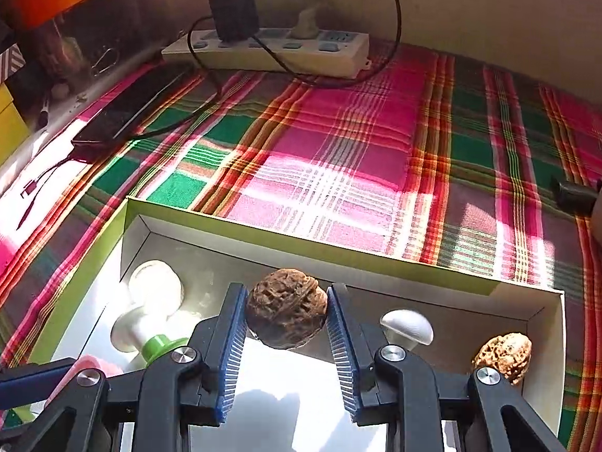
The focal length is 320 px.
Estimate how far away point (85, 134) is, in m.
0.28
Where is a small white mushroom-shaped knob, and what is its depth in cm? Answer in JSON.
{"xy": [408, 326], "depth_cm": 12.1}
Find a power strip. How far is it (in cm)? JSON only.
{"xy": [312, 60], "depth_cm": 29.4}
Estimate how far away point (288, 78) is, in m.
0.31
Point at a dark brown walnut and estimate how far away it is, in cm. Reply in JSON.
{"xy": [286, 308], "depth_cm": 10.6}
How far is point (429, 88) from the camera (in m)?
0.28
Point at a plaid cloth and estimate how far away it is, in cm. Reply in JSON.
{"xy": [338, 155], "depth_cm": 22.5}
